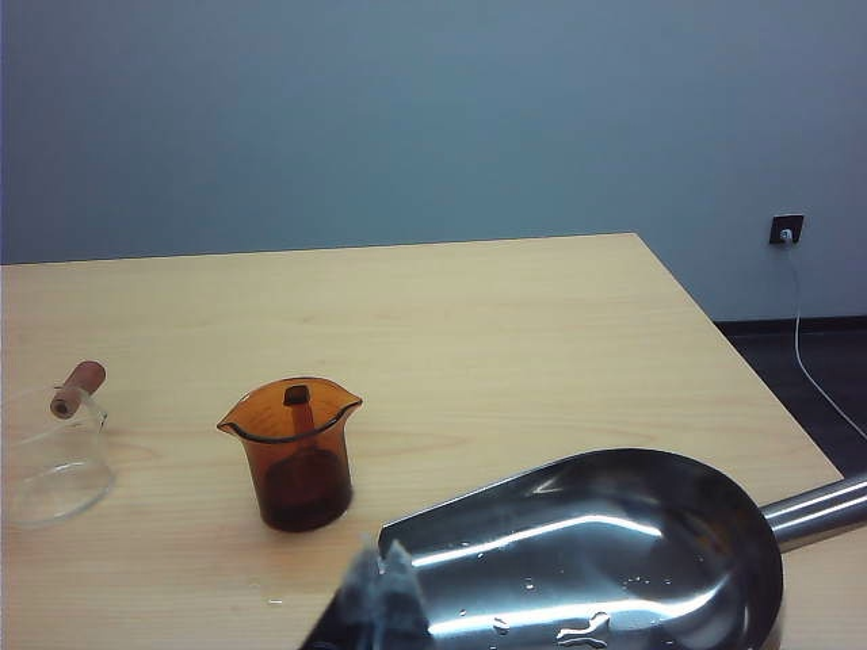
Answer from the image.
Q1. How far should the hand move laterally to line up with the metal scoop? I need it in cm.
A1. 8.7 cm right

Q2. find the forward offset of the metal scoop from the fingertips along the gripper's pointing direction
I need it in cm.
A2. around 12.6 cm

